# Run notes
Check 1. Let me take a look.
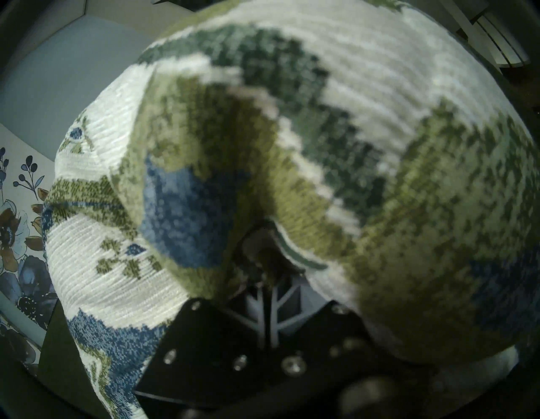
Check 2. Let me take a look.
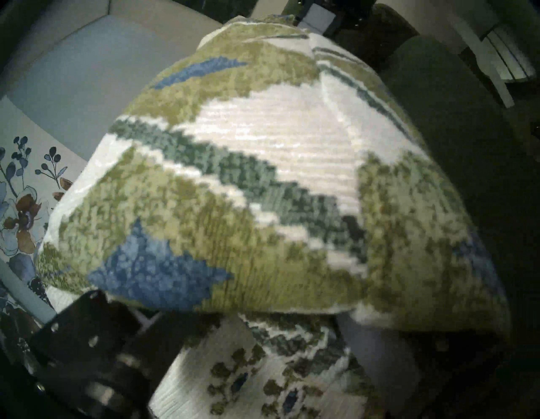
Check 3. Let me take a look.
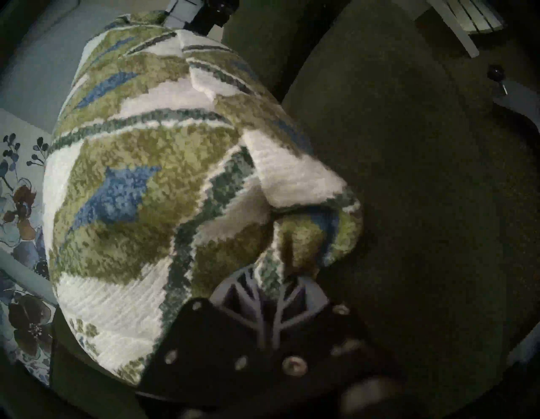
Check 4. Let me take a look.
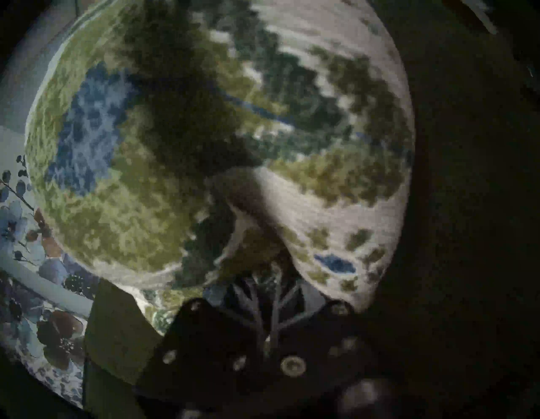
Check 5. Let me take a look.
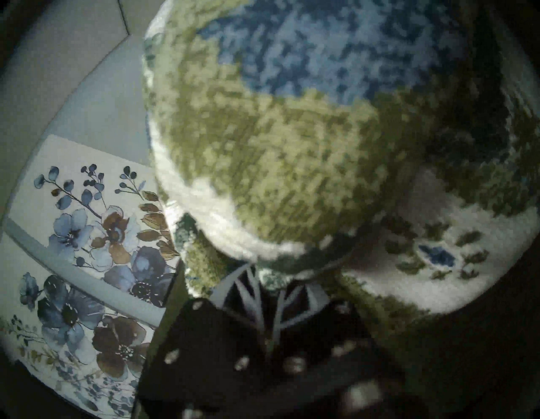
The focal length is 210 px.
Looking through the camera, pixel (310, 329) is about 69 mm away.
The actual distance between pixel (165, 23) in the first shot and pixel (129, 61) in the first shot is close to 396 mm.
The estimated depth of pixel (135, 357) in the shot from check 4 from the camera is 460 mm.
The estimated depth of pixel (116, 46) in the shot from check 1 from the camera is 1096 mm.
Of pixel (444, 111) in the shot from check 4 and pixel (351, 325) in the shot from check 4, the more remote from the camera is pixel (444, 111) in the shot from check 4.
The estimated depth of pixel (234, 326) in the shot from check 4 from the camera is 69 mm.
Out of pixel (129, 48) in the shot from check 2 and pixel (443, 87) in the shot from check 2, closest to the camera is pixel (443, 87) in the shot from check 2.
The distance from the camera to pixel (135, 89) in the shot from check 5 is 1247 mm.
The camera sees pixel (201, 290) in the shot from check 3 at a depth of 104 mm.
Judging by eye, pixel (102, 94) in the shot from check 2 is 1002 mm from the camera.
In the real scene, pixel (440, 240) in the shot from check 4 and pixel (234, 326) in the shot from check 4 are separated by 132 mm, point to point.
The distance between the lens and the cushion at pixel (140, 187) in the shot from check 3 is 89 mm.
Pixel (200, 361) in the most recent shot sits 56 mm from the camera.
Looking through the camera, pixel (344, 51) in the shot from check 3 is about 285 mm away.
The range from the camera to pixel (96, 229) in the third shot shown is 87 mm.
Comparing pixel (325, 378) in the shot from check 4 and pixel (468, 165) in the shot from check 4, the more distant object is pixel (468, 165) in the shot from check 4.
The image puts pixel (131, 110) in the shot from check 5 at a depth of 1186 mm.
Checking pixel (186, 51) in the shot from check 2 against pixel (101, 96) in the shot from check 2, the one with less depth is pixel (101, 96) in the shot from check 2.
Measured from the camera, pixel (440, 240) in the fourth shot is 117 mm away.
